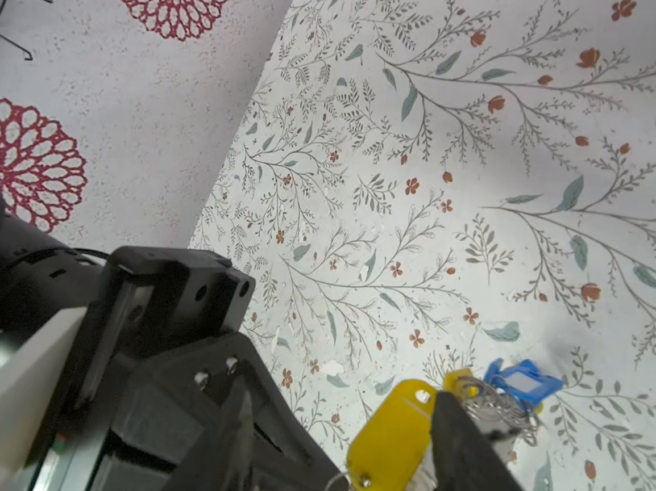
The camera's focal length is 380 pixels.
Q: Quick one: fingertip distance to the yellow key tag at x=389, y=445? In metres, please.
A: 0.056 meters
